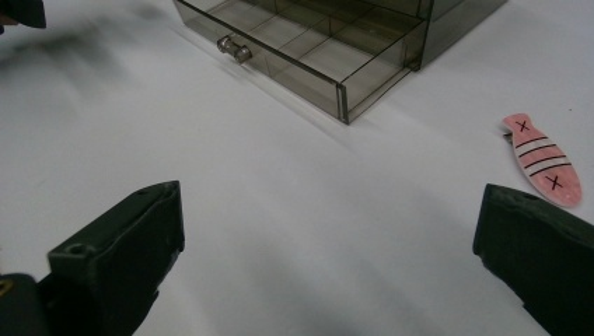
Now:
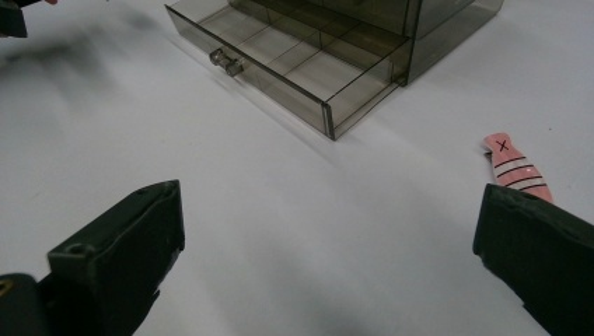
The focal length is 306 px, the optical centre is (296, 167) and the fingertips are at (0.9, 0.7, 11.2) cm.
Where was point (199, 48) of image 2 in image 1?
[205, 38]
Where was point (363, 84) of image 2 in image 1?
[375, 69]
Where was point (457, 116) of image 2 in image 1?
[473, 99]
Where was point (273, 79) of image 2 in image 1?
[285, 63]
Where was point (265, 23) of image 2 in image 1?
[272, 12]
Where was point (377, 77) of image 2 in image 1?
[389, 62]
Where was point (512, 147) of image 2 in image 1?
[533, 127]
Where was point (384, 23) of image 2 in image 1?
[397, 5]
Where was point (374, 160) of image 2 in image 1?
[390, 143]
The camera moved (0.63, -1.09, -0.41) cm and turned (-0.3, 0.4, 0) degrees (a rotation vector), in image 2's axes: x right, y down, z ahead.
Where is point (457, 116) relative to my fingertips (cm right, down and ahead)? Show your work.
In image 1: (473, 99)
Lens distortion: small
Corrected for the turn = (473, 99) rotated by (0.3, -0.4, 0) degrees = (470, 98)
Disparity in y = 98 − 116 = -18 px
Pixels from centre = 98 − 167 = -69 px
Depth = (focal length × move down − pixels from centre × move ahead) / disparity = (306 × (-1.09) − (-69) × (-0.41)) / (-18) = (-333.54 − 28.29) / (-18) = -361.83 / (-18) = 20.1 cm
Right of the camera = (x − centre x) × depth / focal length = (457 − 296) × 20.1 / 306 = 10.6 cm
Down from the camera = (y − centre y) × depth / focal length = (116 − 167) × 20.1 / 306 = -3.4 cm
Offset = (right, down, depth) − fingertips = (10.6, -3.4, 20.1) − (0.9, 0.7, 11.2) = (9.7, -4.1, 8.9) cm
Would the fingertips close on that exact spot? no
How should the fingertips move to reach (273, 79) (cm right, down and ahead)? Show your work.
In image 1: (285, 63)
Lens distortion: small
Corrected for the turn = (285, 63) rotated by (0.3, -0.4, 0) degrees = (283, 61)
Disparity in y = 61 − 79 = -18 px
Pixels from centre = 61 − 167 = -106 px
Depth = (focal length × move down − pixels from centre × move ahead) / disparity = (306 × (-1.09) − (-106) × (-0.41)) / (-18) = (-333.54 − 43.46) / (-18) = -377 / (-18) = 20.9 cm
Right of the camera = (x − centre x) × depth / focal length = (273 − 296) × 20.9 / 306 = -1.6 cm
Down from the camera = (y − centre y) × depth / focal length = (79 − 167) × 20.9 / 306 = -6.0 cm
Offset = (right, down, depth) − fingertips = (-1.6, -6.0, 20.9) − (0.9, 0.7, 11.2) = (-2.5, -6.7, 9.7) cm
Would the fingertips close on that exact spot? no
